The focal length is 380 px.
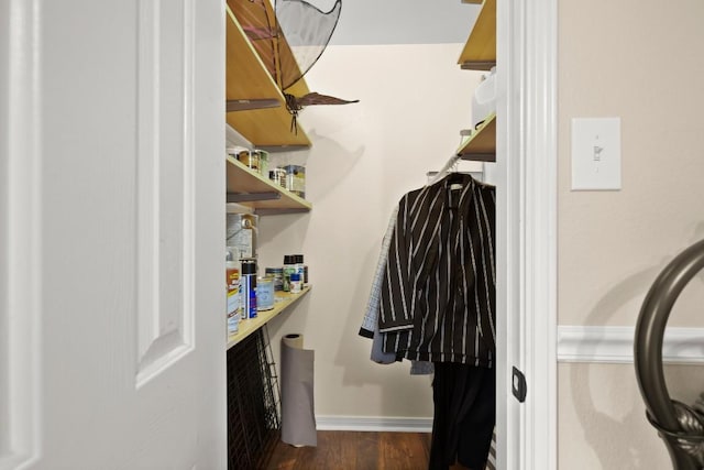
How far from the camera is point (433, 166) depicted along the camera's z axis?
7.05ft

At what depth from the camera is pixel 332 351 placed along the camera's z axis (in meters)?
2.16

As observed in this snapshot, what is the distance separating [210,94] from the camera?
0.64 meters

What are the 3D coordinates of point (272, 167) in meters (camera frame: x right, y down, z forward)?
(-0.47, -0.39, 2.22)

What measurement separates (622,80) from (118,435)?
34.1 inches

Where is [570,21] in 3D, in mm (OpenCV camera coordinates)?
(367, -358, 635)

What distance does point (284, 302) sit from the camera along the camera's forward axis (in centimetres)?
164

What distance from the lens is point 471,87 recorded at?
6.99 ft

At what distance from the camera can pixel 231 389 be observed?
159 centimetres

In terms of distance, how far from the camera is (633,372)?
63cm

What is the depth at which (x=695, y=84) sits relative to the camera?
62cm

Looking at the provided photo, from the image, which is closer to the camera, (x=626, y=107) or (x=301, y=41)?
(x=626, y=107)

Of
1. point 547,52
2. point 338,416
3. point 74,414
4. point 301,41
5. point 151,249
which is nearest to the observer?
point 74,414

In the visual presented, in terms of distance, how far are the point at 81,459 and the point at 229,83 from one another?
1235 millimetres

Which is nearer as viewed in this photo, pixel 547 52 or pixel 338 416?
pixel 547 52

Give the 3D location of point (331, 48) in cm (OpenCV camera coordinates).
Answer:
(-12, -107, 218)

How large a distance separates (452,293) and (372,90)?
1305 mm

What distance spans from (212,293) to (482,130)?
39.3 inches

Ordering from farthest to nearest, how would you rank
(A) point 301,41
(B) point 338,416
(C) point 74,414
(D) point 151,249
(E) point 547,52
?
(B) point 338,416 → (A) point 301,41 → (E) point 547,52 → (D) point 151,249 → (C) point 74,414

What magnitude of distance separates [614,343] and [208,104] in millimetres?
779

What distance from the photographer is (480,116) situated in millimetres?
1427

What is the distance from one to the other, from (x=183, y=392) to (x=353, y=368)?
173 centimetres

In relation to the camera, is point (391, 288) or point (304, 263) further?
point (304, 263)
